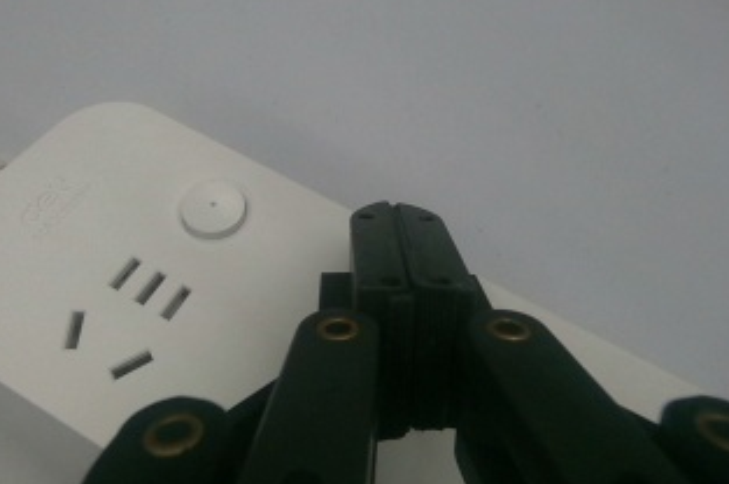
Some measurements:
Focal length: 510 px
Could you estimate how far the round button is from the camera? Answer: about 11.3 centimetres
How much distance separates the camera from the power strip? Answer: about 10.3 centimetres
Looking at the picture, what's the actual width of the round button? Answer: about 1.4 centimetres
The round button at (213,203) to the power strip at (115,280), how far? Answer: about 2.6 centimetres
